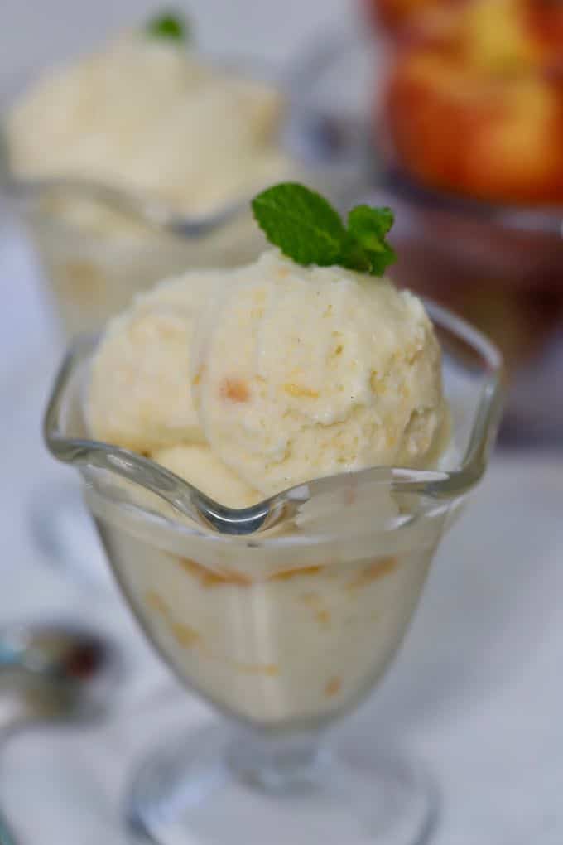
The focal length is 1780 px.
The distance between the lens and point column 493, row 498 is 0.525 metres.
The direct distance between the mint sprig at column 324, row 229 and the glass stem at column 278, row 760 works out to 0.137 metres.
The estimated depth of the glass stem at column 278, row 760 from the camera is 0.433 metres.
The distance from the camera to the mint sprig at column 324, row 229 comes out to 0.371 metres.
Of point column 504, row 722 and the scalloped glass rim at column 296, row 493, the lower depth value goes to the scalloped glass rim at column 296, row 493.
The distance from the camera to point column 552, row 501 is 0.522 metres.
